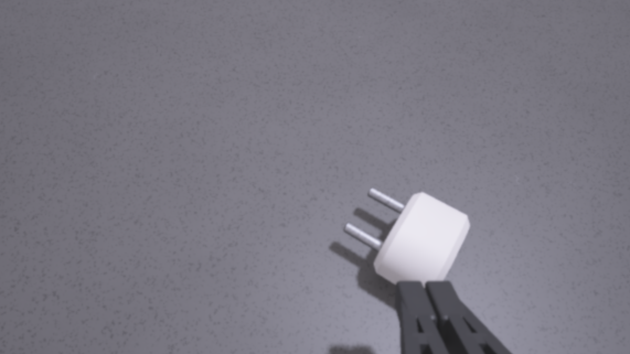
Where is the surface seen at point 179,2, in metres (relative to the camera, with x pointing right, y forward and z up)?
(-0.086, 0.249, 0.111)

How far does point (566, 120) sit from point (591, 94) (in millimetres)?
28

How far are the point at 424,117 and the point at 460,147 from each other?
2.4cm

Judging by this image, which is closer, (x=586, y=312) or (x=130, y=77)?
(x=586, y=312)

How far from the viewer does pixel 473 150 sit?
0.19 m

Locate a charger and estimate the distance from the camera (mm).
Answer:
(415, 238), 136 mm

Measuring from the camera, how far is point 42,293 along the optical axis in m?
0.14

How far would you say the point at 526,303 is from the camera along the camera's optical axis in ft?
0.50

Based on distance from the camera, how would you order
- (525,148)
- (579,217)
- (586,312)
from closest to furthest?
1. (586,312)
2. (579,217)
3. (525,148)

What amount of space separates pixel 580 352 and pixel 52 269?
0.19 metres

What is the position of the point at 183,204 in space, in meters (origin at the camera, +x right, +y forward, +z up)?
(-0.056, 0.168, -0.012)

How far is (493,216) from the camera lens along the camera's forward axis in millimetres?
172

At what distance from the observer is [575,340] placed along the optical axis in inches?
5.70

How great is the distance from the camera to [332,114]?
201mm

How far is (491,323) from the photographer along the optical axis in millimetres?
146

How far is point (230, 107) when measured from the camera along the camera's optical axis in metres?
0.20

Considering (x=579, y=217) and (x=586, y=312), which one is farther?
(x=579, y=217)

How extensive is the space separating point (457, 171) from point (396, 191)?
1.23 inches
